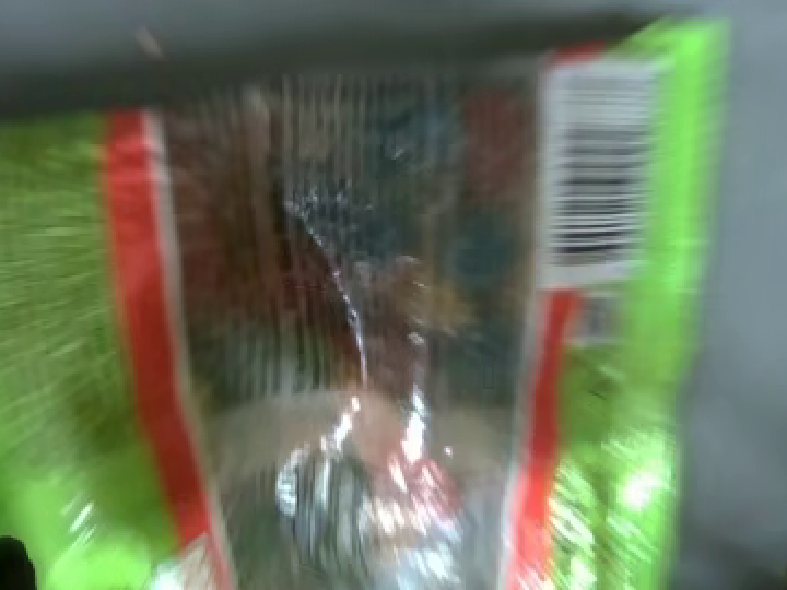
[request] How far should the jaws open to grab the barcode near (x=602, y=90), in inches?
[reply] Approximately 0.8 in
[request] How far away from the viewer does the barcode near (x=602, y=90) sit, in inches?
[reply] Approximately 4.9 in
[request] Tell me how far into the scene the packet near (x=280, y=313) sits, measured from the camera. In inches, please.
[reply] Approximately 5.5 in
